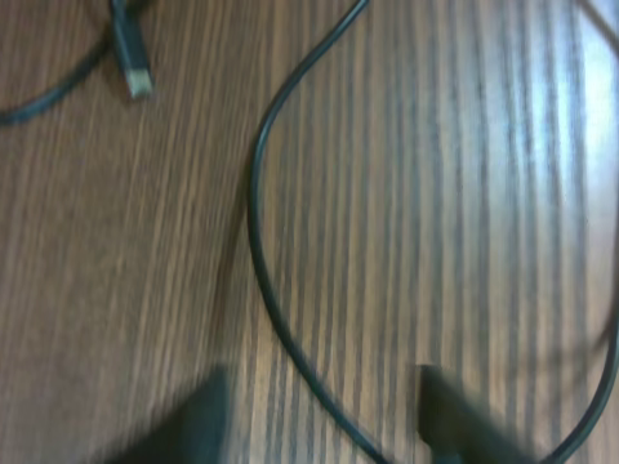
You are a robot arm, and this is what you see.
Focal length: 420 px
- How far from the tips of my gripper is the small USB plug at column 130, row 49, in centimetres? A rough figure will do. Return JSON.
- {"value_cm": 12}
